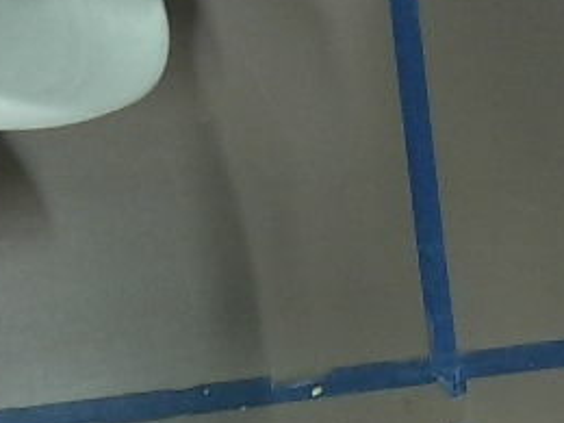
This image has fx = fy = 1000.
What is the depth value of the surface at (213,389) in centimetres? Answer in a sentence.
From the viewpoint of this photo, the surface at (213,389) is 35.6 centimetres away.

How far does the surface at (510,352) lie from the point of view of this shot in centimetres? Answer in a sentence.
The picture puts the surface at (510,352) at a depth of 36.5 centimetres.

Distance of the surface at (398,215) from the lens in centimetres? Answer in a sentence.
From the viewpoint of this photo, the surface at (398,215) is 36.0 centimetres away.

